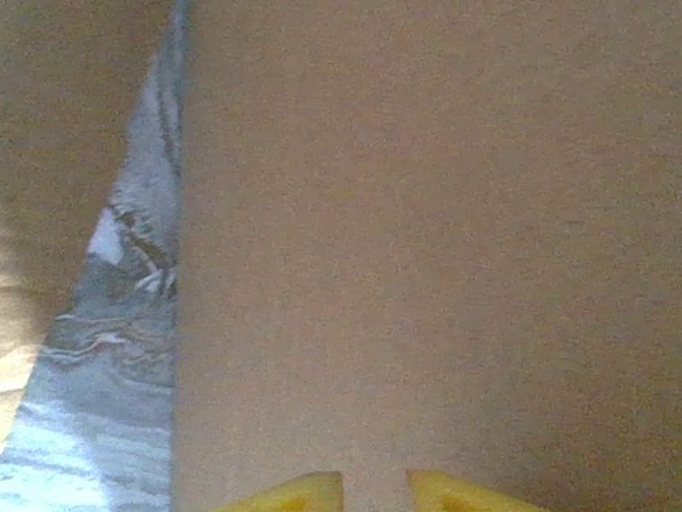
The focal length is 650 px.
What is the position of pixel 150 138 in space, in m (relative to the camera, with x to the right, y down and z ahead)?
(-0.059, -0.036, 0.202)

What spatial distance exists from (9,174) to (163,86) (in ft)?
0.170

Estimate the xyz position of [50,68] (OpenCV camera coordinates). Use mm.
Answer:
(-78, -50, 174)

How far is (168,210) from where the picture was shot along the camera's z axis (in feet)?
0.706

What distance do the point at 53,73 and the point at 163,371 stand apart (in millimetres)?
110

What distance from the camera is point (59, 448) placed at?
0.215 metres

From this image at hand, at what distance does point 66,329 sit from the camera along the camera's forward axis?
8.00 inches

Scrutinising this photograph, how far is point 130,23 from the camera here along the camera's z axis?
0.605 ft

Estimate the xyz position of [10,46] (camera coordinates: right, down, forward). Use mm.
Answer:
(-84, -53, 167)

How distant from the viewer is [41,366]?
0.201m

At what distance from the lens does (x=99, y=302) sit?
208 mm

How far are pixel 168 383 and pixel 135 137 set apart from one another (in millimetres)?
92

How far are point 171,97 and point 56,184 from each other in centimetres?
4.4

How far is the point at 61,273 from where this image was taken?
0.195m

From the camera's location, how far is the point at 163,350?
9.13 inches

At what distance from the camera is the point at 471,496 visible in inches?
3.09

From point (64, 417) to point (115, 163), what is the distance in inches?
3.38

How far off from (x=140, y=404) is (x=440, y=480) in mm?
173
